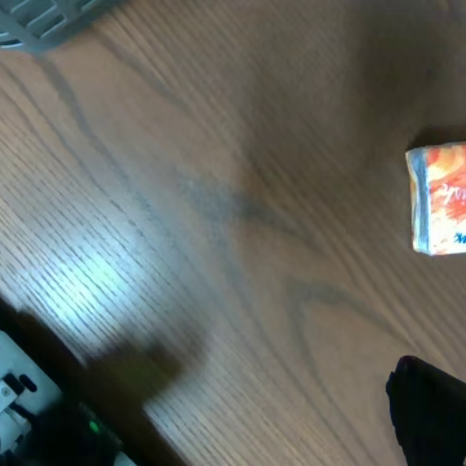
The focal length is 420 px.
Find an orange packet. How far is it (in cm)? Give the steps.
Pixel: (454, 168)
Opposite edges: (451, 143), (461, 252)
Size in the image = √((461 - 451)² + (252 - 143)²) = 109 px
Physical size ≈ 7.1 cm
Distance = focal length × physical size / size in the image = 420 × 7.1 / 109 = 27.4 cm
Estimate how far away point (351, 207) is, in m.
0.31
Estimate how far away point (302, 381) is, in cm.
31.8
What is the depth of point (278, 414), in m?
0.32
